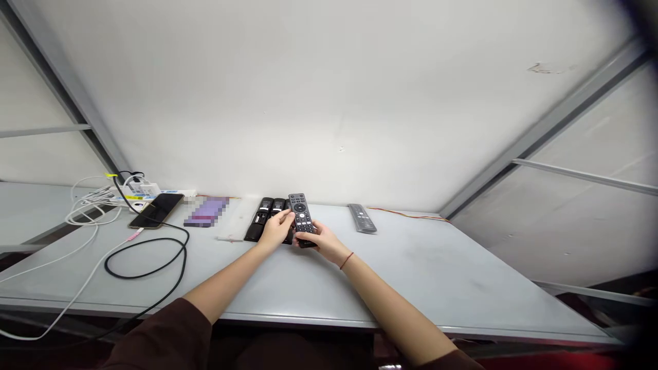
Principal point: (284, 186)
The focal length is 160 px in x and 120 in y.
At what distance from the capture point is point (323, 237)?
0.34 m

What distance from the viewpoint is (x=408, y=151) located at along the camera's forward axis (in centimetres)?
63.1

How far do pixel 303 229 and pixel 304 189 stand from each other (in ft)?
0.86

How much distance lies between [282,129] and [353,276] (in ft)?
1.91

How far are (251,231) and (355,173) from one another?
1.495 feet

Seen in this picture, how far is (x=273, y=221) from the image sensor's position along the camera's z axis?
37.2 cm

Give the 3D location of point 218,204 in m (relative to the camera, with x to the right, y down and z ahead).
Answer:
(-0.222, 0.083, 0.550)

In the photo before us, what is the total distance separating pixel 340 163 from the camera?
608 mm

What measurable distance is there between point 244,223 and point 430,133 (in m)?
0.82

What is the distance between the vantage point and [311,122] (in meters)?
0.59

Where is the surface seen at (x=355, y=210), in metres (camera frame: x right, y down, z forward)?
(0.242, 0.112, 0.553)

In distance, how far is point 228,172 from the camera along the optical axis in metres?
0.58

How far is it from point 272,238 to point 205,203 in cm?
29.4

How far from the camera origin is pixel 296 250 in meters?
0.39

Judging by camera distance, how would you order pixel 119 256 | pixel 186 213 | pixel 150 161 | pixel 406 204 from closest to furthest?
pixel 119 256 < pixel 186 213 < pixel 150 161 < pixel 406 204

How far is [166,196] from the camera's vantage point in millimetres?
579

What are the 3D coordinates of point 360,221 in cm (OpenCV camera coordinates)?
(23.5, 14.5, 50.2)

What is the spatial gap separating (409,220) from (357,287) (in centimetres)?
40.9

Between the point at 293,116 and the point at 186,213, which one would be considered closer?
the point at 186,213

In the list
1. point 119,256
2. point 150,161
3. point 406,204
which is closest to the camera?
point 119,256

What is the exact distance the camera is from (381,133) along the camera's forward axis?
624 millimetres

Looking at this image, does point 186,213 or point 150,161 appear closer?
point 186,213

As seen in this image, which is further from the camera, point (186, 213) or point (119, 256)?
point (186, 213)
